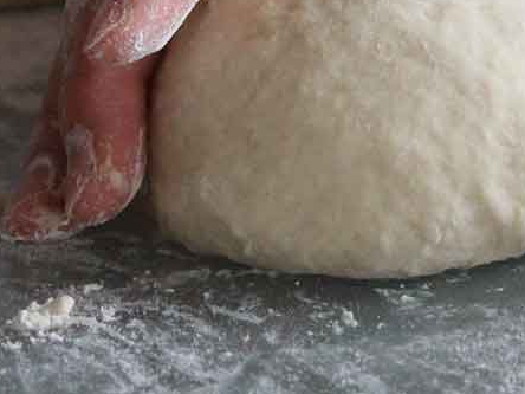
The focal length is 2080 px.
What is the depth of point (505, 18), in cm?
39.9
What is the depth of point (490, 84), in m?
0.391
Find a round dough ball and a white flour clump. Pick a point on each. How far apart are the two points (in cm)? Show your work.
Round dough ball: pixel (395, 101), depth ≈ 38.8 cm
White flour clump: pixel (46, 315), depth ≈ 38.3 cm
Gap across the image ≈ 7.5 cm
Depth gap = 38.8 − 38.3 = 0.5 cm
Total distance = √(gap across the image² + depth gap²) = √(7.5² + 0.5²) = 7.5 cm
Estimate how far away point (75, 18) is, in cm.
40.2
